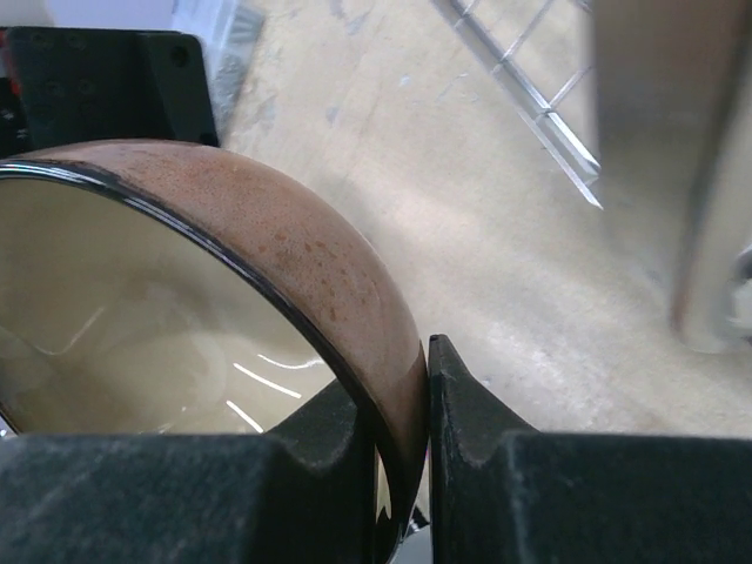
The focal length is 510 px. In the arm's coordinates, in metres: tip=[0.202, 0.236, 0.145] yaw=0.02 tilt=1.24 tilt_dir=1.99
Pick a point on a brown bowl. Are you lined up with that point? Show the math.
Brown bowl: pixel (162, 293)
Spot straight below the gripper: (615, 352)
Gap right in the picture ~ -0.061 m
Gap up in the picture ~ 0.017 m
Picture right, in the arm's axes = (cos(yaw), sin(yaw)) = (cos(0.02), sin(0.02)) = (1.000, 0.020)
Picture up, in the arm's axes = (-sin(yaw), cos(yaw)) = (-0.020, 1.000)
Move = gap right * picture right + gap up * picture up = -0.061 * (1.000, 0.020) + 0.017 * (-0.020, 1.000) = (-0.061, 0.016) m
Goal = tip + move = (0.202, 0.236) + (-0.061, 0.016) = (0.141, 0.252) m
Distance to move = sqrt((-0.061)**2 + 0.016**2) = 0.063 m
Lined up (within 0.02 m)? 0.063 >= 0.02, so no
